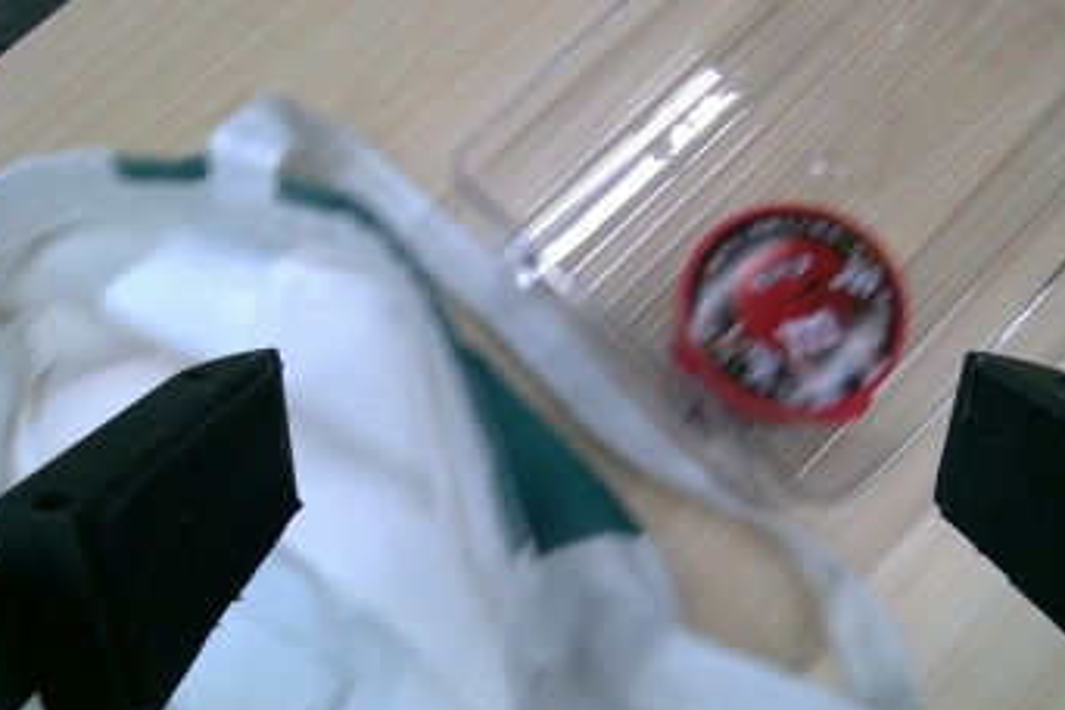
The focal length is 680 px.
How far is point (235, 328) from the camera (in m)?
0.24
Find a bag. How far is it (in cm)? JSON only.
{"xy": [387, 465], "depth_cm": 23.9}
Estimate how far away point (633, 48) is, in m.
0.31
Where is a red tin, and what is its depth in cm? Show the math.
Location: (786, 312)
Opposite edges: (677, 316), (904, 316)
Apparent span = 904 - 677 = 227 px
Actual span ≈ 7.2 cm
Depth = focal length · actual span / apparent span = 680 · 7.2 / 227 = 21.6 cm
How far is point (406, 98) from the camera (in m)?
0.31
